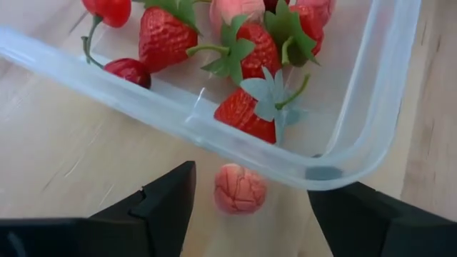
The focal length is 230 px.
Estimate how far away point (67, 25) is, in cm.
14.4
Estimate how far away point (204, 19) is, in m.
0.15
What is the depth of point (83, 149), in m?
0.12
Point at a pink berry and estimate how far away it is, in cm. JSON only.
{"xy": [240, 188], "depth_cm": 10.6}
